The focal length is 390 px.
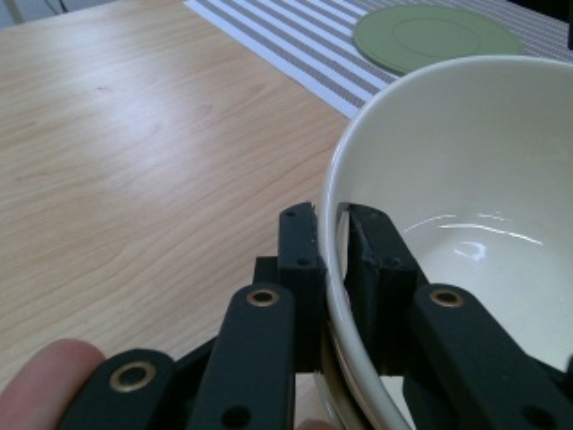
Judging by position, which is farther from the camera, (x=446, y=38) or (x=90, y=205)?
(x=446, y=38)

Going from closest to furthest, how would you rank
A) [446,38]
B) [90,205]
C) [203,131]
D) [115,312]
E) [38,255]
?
1. [115,312]
2. [38,255]
3. [90,205]
4. [203,131]
5. [446,38]

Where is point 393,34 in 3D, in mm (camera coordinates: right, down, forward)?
(104, -175, 374)

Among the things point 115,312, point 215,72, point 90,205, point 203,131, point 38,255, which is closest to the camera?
point 115,312

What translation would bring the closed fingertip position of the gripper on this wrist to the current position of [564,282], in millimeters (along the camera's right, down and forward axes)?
(93, 18, 30)

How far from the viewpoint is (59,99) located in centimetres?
31.5

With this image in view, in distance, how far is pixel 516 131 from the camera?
0.415 ft

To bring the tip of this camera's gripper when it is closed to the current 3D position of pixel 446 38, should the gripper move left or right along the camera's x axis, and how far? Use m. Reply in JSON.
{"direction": "right", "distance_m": 0.142}

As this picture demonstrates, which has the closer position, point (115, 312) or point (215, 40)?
point (115, 312)

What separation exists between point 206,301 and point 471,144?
140mm

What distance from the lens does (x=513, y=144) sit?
12.8 cm

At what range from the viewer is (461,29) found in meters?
0.38

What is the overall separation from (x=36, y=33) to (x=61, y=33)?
2.5 cm

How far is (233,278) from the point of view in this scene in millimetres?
205

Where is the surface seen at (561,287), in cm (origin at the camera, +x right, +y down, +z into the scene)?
(10.5, 2.8, 14.4)

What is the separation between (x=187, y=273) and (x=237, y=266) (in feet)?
0.09

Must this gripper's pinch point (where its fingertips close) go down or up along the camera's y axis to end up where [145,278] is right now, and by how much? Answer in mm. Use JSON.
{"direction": "down", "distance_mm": 26}

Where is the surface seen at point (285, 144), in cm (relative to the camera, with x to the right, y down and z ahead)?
(-0.1, -5.0, 27.6)

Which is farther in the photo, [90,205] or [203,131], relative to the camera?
[203,131]

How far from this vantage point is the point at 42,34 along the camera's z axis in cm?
38.9

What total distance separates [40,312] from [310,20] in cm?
36.1

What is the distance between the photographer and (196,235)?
22.4 centimetres

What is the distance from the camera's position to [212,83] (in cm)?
32.9

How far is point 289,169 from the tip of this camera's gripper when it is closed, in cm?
15.1

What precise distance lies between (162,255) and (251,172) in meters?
0.08

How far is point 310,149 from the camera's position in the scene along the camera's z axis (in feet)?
0.89

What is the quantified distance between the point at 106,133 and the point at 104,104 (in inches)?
1.50
